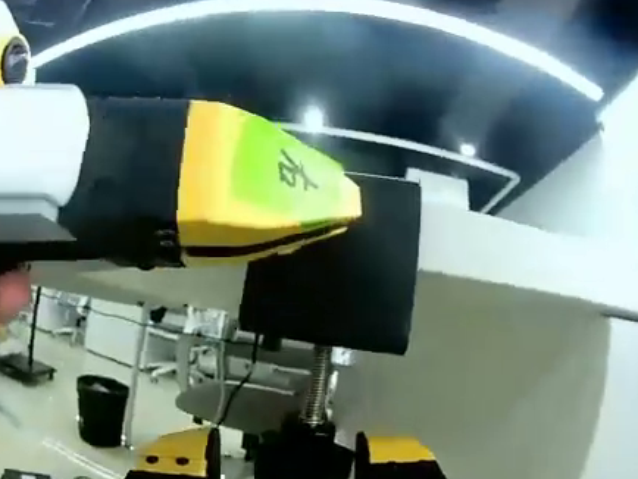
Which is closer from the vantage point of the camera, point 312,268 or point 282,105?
point 312,268

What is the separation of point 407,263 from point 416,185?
0.084ft

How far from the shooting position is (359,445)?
0.287 ft

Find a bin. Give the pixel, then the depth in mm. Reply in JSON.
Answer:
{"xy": [97, 406], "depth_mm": 839}

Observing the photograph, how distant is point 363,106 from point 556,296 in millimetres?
3295

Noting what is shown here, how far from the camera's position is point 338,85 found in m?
2.80

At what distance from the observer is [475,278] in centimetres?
9.2

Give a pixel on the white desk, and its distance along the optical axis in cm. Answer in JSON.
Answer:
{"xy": [543, 296], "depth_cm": 9.5}

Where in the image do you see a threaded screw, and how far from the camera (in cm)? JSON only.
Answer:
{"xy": [322, 376], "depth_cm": 10.1}

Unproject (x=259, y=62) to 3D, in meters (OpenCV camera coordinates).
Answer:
(-0.510, -1.690, 2.549)

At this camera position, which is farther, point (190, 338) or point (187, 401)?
point (190, 338)

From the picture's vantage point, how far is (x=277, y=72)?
105.21 inches

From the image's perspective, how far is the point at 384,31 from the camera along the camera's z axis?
212.8cm

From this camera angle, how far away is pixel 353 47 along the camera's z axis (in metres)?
2.34

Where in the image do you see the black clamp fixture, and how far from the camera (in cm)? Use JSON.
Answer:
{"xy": [344, 274], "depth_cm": 8.6}

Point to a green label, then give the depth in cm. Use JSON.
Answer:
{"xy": [249, 193], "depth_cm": 5.5}

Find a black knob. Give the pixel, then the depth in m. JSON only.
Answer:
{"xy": [307, 457], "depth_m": 0.085}

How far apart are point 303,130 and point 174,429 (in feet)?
9.94

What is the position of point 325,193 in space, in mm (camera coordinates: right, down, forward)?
(2, -11, 71)

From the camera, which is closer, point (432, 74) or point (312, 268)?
point (312, 268)

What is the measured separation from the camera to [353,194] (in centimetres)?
7.9

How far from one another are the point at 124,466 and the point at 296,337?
1.25 meters

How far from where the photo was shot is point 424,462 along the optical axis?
0.229 feet
